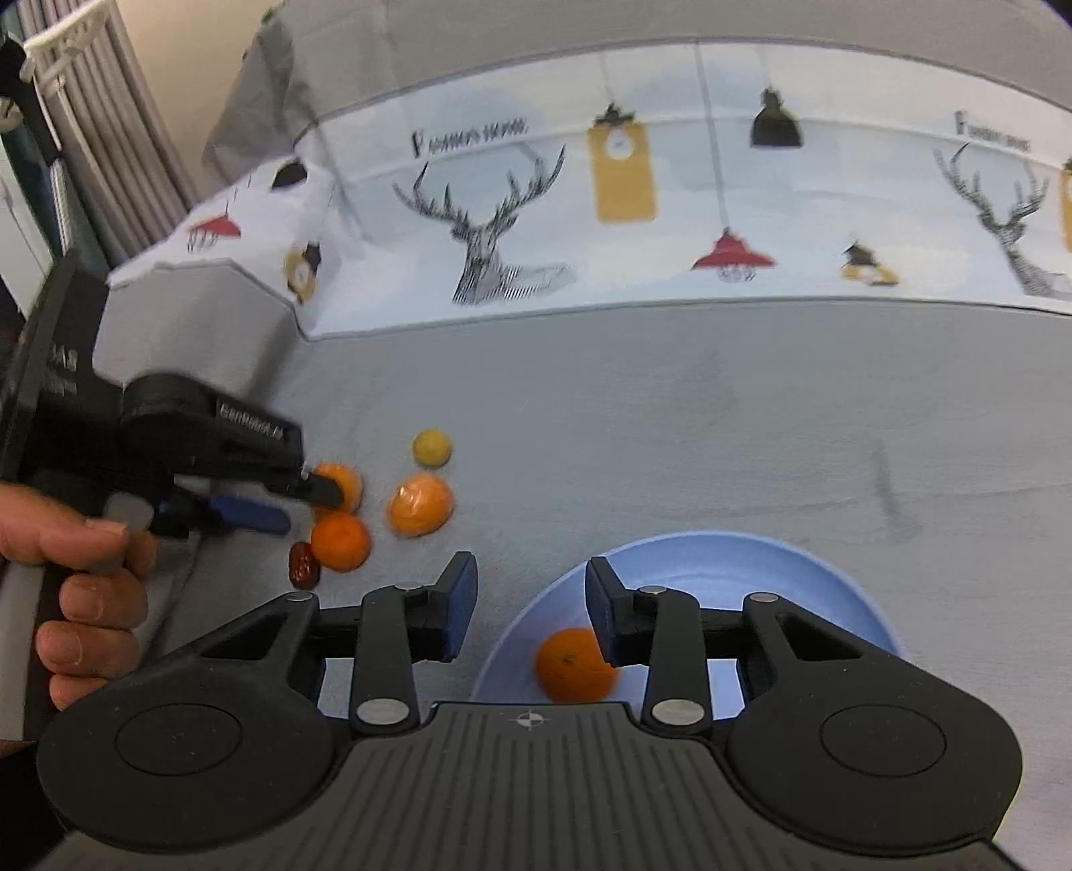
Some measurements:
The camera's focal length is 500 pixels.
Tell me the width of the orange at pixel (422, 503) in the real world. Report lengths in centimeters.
~4.3 cm
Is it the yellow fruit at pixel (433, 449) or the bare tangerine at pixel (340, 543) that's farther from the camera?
the yellow fruit
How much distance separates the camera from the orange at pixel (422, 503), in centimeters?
~29.3 cm
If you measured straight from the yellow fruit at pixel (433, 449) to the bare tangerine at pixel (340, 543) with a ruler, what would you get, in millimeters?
~90 mm
